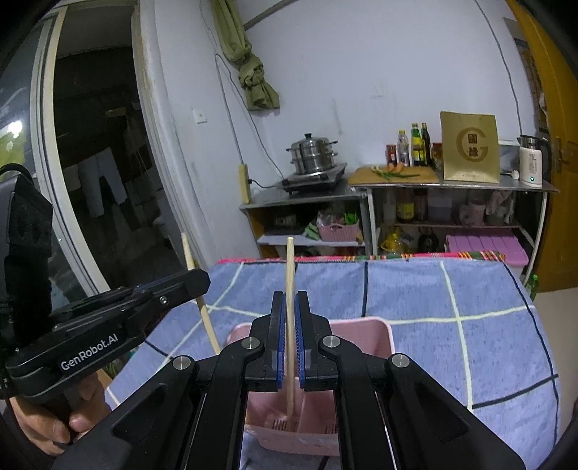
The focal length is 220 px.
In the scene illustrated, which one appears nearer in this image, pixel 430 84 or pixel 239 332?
pixel 239 332

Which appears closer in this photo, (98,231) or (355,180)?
(355,180)

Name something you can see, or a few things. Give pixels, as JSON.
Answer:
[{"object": "dark doorway", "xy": [94, 152]}]

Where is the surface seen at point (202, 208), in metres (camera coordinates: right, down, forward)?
(-0.444, -0.178, 1.100)

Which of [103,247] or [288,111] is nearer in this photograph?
[288,111]

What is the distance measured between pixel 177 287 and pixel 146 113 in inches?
49.96

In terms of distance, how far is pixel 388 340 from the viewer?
153 mm

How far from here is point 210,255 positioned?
1.21 metres

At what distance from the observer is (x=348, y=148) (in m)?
1.33

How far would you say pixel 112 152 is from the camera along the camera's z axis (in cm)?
180.5

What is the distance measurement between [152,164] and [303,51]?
227.5 centimetres

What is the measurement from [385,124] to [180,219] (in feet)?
4.42

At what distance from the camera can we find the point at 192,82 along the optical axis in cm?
91.2

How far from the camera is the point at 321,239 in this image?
4.044ft

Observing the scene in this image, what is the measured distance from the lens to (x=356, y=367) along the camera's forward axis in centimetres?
6.3

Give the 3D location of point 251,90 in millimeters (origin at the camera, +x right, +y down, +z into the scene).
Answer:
(-246, -1053, 1265)

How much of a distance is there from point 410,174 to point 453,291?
80.7 cm

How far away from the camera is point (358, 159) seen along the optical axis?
4.355 ft
